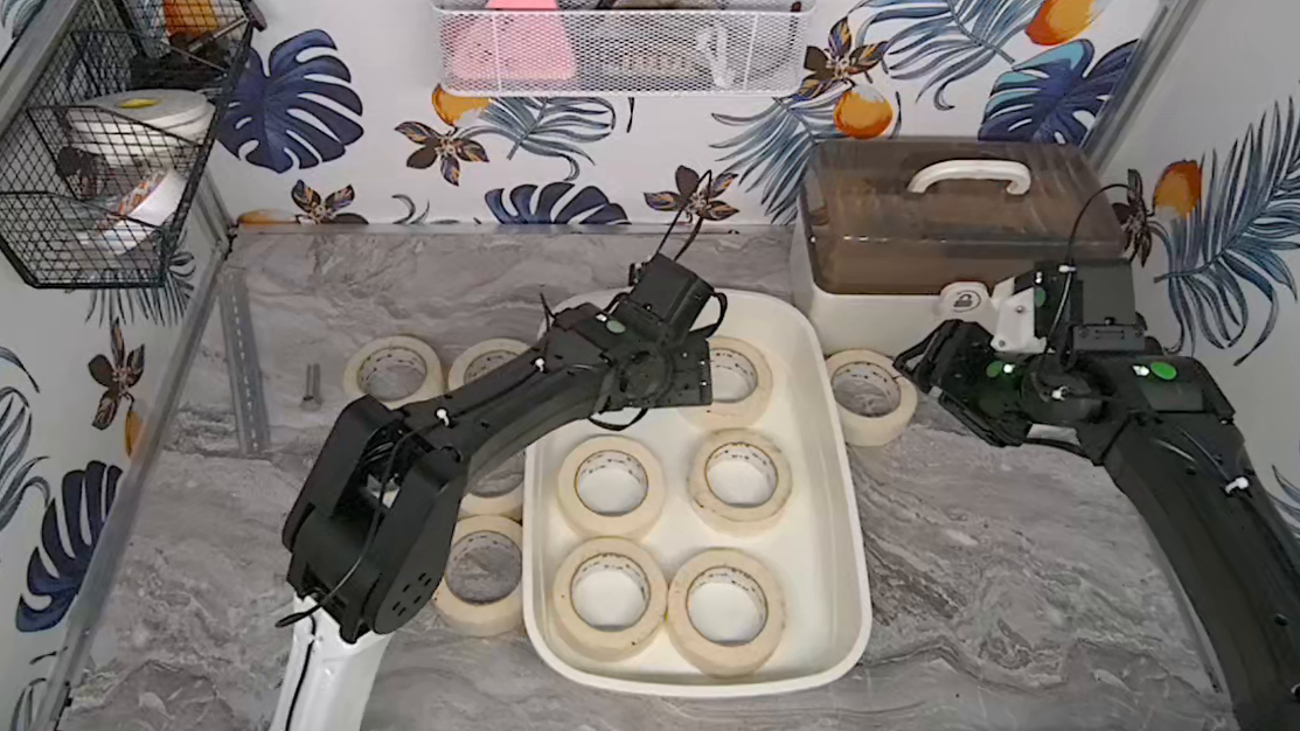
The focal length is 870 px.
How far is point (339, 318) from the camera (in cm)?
113.5
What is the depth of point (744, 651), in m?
0.832
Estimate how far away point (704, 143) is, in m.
1.154
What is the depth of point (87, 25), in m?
0.892
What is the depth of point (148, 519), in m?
0.972
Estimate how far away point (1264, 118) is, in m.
0.875
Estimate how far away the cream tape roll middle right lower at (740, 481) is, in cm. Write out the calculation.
Endpoints: (703, 518), (777, 444)
Physical size ≈ 12.0 cm
Size in pixels = √((777 - 703)² + (518 - 444)²) = 105 px
Depth = focal length × physical size / size in pixels = 870 × 12.0 / 105 = 99.4 cm
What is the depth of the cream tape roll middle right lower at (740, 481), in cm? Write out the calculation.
Endpoints: (703, 444), (776, 518)
Physical size ≈ 11.0 cm
Size in pixels = √((776 - 703)² + (518 - 444)²) = 104 px
Depth = focal length × physical size / size in pixels = 870 × 11.0 / 104 = 92.0 cm
